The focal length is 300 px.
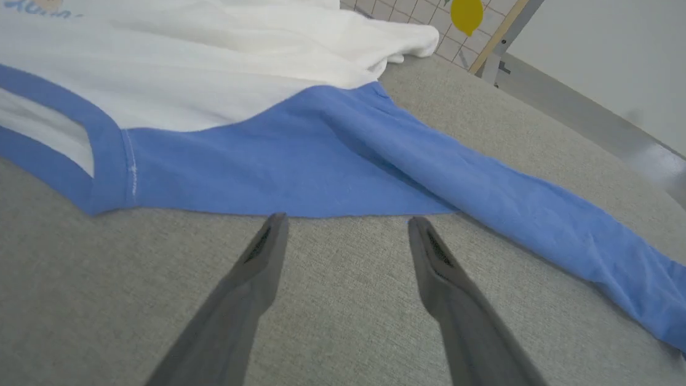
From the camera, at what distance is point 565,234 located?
22.7 centimetres

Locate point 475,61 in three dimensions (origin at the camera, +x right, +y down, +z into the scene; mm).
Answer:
(336, -330, 769)

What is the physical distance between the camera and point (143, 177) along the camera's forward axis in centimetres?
17.6

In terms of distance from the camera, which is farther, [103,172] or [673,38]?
[673,38]

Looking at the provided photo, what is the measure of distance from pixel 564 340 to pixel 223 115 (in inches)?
10.78

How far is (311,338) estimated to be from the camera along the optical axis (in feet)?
0.537

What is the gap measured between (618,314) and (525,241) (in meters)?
0.095

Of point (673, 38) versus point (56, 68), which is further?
point (673, 38)

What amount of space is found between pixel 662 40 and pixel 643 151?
0.357 metres

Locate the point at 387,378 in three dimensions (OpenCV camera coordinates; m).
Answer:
(0.024, 0.101, 0.164)

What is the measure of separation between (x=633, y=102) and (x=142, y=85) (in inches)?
44.72

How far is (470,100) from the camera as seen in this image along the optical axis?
304 mm

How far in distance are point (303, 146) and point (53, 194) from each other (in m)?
0.150

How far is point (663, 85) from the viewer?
759mm

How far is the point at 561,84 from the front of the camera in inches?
34.80

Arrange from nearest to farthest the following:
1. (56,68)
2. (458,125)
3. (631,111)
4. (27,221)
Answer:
(27,221) → (56,68) → (458,125) → (631,111)

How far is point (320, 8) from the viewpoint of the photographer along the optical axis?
262mm

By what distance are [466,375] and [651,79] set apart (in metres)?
1.090

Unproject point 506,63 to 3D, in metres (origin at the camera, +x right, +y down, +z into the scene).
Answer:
(0.487, -0.383, 0.903)

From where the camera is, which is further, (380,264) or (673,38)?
(673,38)

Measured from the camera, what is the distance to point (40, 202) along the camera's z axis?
16.3 cm

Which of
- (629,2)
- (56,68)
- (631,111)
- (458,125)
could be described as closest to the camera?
(56,68)

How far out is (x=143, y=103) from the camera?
7.77 inches
